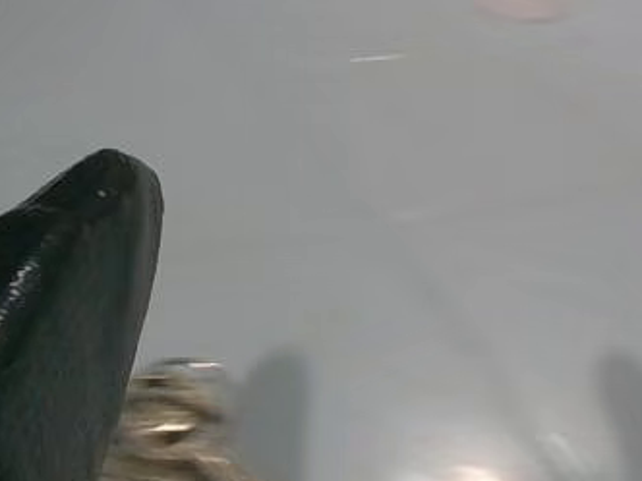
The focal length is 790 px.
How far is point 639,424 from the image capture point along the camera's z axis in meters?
0.173

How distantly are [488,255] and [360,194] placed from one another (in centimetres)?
4.5

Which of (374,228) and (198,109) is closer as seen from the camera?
(374,228)

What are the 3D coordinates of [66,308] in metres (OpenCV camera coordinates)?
(-0.022, 0.006, 0.071)

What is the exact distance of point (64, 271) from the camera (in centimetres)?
7.2

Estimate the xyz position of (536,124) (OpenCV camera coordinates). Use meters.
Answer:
(0.079, -0.043, 0.285)

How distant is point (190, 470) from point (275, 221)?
0.089 meters

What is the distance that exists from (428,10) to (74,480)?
338 mm

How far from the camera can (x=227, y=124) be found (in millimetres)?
273

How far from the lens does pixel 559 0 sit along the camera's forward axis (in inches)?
15.71

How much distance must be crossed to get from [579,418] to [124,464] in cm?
9.5

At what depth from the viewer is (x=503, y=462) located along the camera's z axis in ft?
0.539

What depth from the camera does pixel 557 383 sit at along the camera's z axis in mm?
182

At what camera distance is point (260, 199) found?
0.780ft

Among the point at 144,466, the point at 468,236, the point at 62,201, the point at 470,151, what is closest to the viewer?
the point at 62,201

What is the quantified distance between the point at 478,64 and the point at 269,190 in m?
0.133

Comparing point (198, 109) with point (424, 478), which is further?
point (198, 109)

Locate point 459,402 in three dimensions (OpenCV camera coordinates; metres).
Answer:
(0.030, 0.035, 0.176)

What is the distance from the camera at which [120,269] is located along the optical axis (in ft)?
0.283

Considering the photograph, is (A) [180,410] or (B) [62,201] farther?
(A) [180,410]

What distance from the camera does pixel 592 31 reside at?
0.367m

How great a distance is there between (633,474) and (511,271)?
2.60 inches

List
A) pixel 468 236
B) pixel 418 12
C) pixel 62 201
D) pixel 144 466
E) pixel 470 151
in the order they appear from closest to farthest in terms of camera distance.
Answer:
pixel 62 201 → pixel 144 466 → pixel 468 236 → pixel 470 151 → pixel 418 12
